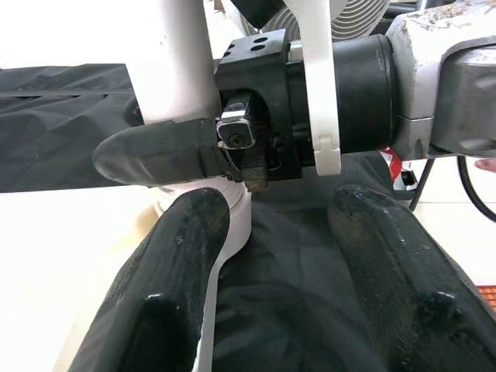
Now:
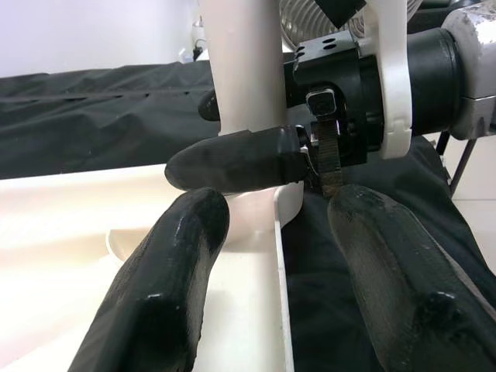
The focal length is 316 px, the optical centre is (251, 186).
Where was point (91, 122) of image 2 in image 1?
[41, 124]
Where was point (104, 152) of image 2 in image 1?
[52, 156]
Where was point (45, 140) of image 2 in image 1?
out of view
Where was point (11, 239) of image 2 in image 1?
out of view
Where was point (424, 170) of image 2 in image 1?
[371, 182]
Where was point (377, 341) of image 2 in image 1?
on the gripper
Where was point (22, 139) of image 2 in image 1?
out of view
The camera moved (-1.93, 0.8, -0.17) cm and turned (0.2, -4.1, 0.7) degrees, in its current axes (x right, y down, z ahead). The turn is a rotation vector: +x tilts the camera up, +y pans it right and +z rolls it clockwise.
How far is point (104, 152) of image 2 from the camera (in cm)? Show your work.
Match in image 1: (52, 156)
Lens distortion: small
With the camera's turn undone = (52, 156) rotated by (-0.2, 4.1, -0.7) degrees = (82, 161)
Shift in x = 82 − 104 = -22 px
Pixels from centre = 82 − 251 = -169 px
Depth = (focal length × move right − pixels from centre × move ahead) ÷ shift = (316 × (-1.93) − (-169) × (-0.17)) ÷ (-22) = (-609.88 − 28.73) ÷ (-22) = -638.61 ÷ (-22) = 29.0 cm
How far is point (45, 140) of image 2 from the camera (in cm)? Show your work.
Match in image 1: out of view, so can't triangulate
Depth ≈ 32.0 cm
